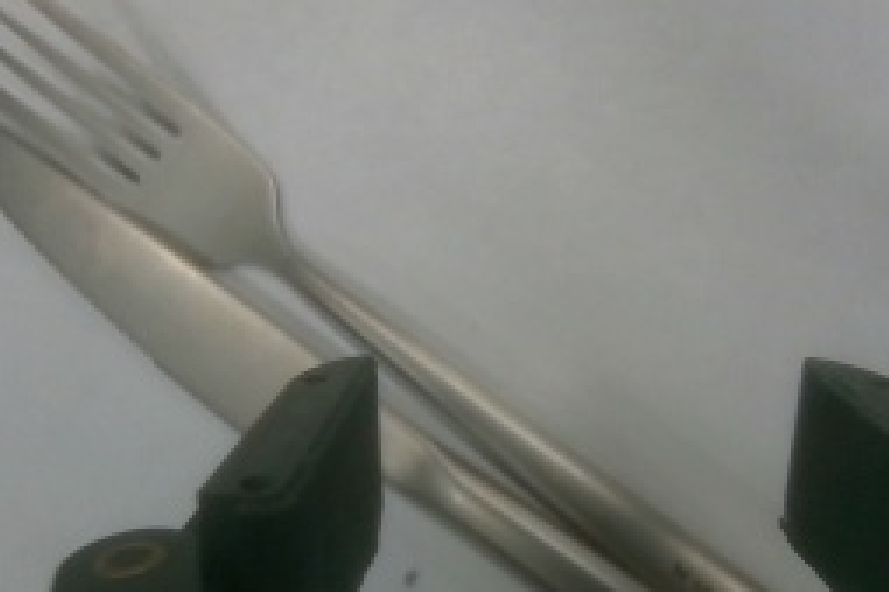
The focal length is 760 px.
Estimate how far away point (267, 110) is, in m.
0.146
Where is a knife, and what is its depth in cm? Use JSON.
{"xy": [222, 348], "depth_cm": 14.3}
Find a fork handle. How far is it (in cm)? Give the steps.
Position in the image: (673, 565)
Edge pixels: (547, 507), (583, 459)
Span in pixels = sqrt((583 - 547)^2 + (507 - 459)^2) = 60 px
True span: about 1.1 cm
Depth = focal length * true span / span in pixels = 760 * 1.1 / 60 = 13.9 cm
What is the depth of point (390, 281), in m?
0.144
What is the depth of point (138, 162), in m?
0.145
